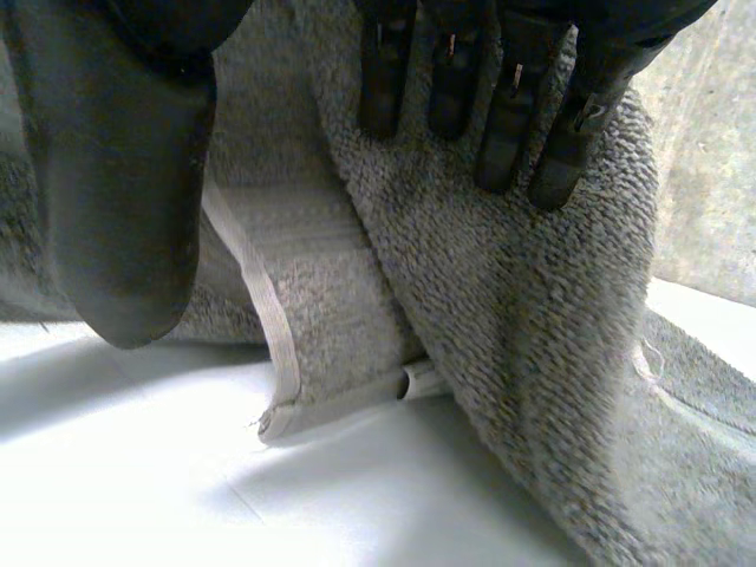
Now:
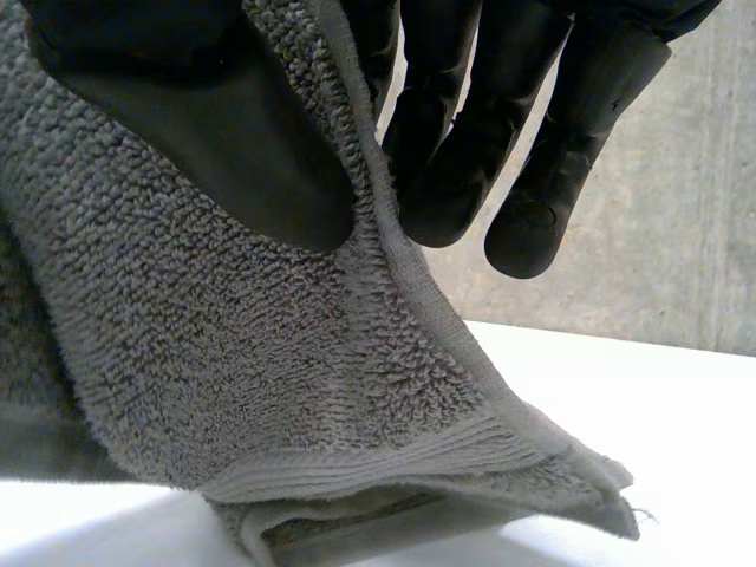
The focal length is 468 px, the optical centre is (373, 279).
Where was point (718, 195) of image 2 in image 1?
[678, 119]
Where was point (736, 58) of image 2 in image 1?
out of view
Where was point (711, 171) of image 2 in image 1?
[679, 93]
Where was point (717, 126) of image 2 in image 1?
[700, 46]
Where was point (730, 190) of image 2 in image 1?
[689, 116]
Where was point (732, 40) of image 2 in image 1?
out of view
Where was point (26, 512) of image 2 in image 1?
out of view
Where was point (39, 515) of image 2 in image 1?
out of view
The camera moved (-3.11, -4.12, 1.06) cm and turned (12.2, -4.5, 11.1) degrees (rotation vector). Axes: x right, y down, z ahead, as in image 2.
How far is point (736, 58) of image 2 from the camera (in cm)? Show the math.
Match in image 1: out of view, so can't triangulate
Depth ≈ 47.4 cm
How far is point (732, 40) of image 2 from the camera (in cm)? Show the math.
Match in image 1: out of view, so can't triangulate
Depth ≈ 47.4 cm
